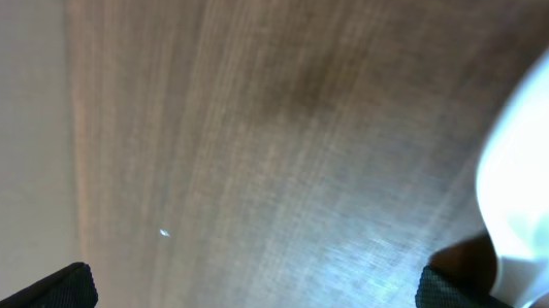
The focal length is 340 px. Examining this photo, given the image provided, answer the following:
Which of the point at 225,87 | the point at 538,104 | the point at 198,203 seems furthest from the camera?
the point at 198,203

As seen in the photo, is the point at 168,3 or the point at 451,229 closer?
the point at 451,229

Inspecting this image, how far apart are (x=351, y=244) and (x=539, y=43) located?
0.240 feet

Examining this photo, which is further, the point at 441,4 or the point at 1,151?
the point at 1,151

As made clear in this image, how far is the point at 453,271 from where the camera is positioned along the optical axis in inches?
3.74

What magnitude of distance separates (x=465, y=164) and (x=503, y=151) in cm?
1.1

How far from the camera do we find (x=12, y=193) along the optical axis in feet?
0.683

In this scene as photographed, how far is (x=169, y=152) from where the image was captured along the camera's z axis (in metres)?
0.162

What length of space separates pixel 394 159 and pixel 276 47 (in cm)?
5.3

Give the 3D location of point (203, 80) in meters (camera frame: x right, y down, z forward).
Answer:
(-0.029, -0.030, 0.137)

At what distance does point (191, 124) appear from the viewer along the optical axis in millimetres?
148

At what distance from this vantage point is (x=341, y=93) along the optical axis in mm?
104

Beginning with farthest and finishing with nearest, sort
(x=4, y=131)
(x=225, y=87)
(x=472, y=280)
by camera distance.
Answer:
(x=4, y=131) → (x=225, y=87) → (x=472, y=280)

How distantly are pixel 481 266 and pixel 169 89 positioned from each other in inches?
5.24

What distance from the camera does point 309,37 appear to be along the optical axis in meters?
0.105

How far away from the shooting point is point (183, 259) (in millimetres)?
179

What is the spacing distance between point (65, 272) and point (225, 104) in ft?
0.262

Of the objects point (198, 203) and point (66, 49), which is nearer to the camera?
point (198, 203)

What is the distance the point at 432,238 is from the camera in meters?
0.097

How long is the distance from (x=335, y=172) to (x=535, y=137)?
0.052 m

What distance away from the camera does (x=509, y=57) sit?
0.255 feet

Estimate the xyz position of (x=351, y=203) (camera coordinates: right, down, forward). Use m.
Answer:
(0.025, 0.016, 0.110)

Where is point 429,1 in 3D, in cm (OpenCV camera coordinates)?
(3.8, -3.8, 8.4)
